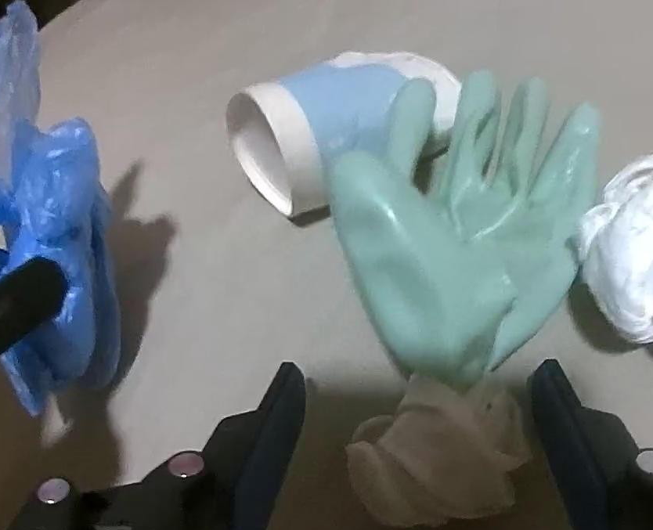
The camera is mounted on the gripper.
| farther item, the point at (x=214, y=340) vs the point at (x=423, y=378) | the point at (x=214, y=340) |
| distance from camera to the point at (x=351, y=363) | 5.6 inches |
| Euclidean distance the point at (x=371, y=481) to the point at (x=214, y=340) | 3.2 inches |
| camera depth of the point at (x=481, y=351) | 4.2 inches |
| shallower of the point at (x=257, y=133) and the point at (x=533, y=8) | the point at (x=257, y=133) |
